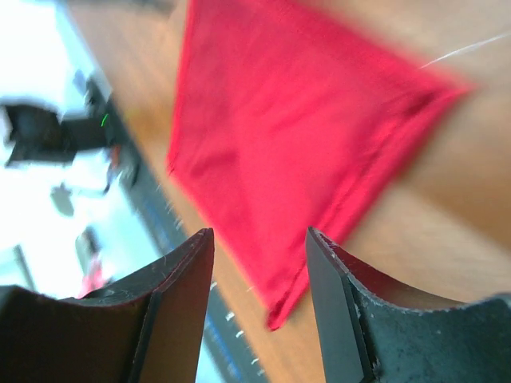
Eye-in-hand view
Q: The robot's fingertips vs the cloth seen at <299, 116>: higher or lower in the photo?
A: lower
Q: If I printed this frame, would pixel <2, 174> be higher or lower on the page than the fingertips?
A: higher
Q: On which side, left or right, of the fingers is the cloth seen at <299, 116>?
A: right
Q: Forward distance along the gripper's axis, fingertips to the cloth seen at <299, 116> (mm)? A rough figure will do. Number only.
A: 99
